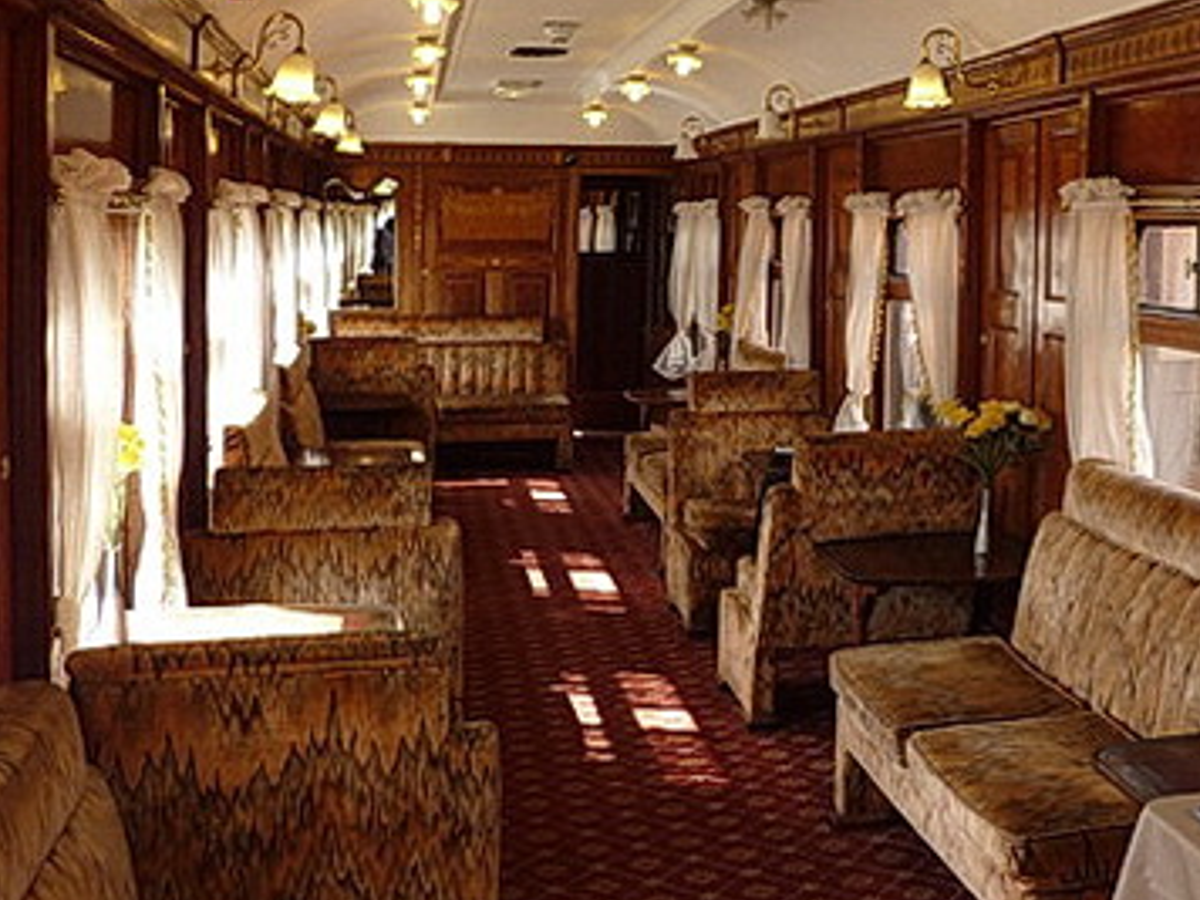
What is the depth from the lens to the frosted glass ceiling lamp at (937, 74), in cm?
731.6
